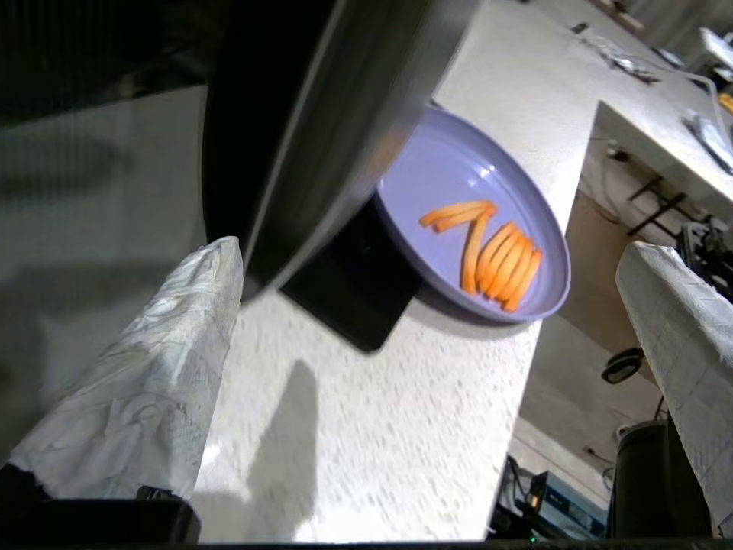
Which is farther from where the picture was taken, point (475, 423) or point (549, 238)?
point (549, 238)

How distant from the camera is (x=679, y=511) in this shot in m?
0.452

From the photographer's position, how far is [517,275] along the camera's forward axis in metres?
0.382

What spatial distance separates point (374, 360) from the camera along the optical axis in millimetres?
295

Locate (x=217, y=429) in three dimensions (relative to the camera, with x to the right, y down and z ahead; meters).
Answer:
(-0.069, 0.073, 0.236)

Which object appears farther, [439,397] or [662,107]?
[662,107]

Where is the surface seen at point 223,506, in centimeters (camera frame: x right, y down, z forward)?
(-6.2, 10.1, 21.7)

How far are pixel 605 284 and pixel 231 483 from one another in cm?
195.9

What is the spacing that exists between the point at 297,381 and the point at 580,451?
137.1cm

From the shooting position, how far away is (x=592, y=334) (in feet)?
5.565

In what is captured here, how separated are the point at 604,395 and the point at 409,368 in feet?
4.935

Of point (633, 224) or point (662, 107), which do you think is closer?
point (662, 107)

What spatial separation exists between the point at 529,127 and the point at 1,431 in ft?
1.913

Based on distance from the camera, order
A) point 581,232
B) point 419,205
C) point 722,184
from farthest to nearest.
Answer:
point 581,232 → point 722,184 → point 419,205

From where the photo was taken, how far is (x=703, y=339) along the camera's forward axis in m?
0.085

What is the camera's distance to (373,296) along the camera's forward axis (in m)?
0.318

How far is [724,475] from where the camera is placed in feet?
0.254

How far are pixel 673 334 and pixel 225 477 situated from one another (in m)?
0.197

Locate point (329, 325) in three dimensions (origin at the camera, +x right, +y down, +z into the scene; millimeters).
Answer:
(-21, 30, 294)

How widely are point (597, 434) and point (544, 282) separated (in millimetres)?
1285

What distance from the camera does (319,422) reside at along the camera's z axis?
25.9 cm

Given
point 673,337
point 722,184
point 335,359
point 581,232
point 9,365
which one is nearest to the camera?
point 673,337

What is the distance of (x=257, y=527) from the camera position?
21.8 cm
